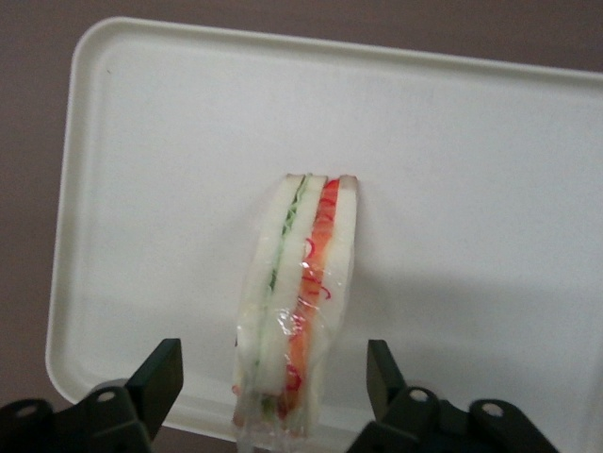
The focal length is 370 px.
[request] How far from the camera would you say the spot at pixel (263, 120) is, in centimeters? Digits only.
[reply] 23.8
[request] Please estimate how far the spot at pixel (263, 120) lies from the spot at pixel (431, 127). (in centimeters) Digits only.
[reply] 10.7
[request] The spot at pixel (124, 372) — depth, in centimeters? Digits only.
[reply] 26.2
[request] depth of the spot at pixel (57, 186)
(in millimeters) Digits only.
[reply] 262
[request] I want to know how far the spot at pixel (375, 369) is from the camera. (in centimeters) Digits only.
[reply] 13.2
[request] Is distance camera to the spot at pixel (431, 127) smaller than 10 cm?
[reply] no
